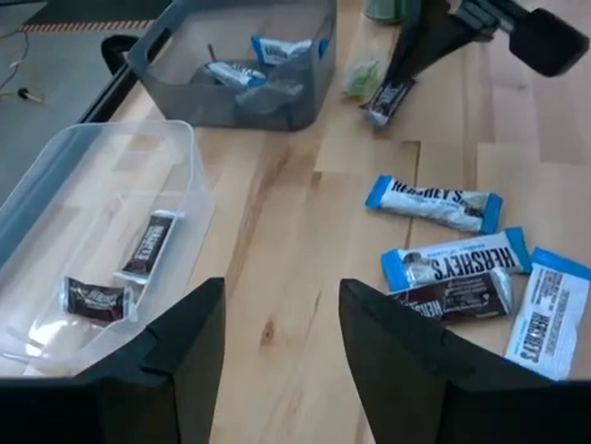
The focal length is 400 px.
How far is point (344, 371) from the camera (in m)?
0.249
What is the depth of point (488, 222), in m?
0.276
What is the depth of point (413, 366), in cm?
6.8
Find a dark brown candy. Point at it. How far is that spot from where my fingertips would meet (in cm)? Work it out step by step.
Where the fingertips would meet: pixel (284, 295), depth ≈ 11.0 cm
Dark brown candy: pixel (469, 297), depth ≈ 24.7 cm
Forward = object depth − fingertip depth = 24.7 − 11.0 = 13.7 cm
Right of the fingertips ≈ 12.9 cm
Down from the fingertips ≈ 2.6 cm
Distance = √(forward² + right² + down²) = √(13.7² + 12.9² + 2.6²) = 19.0 cm
